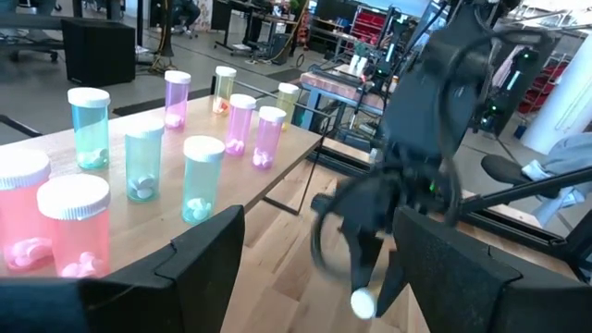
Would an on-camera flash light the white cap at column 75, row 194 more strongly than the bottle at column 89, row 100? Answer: yes
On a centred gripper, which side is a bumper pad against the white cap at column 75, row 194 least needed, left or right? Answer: right
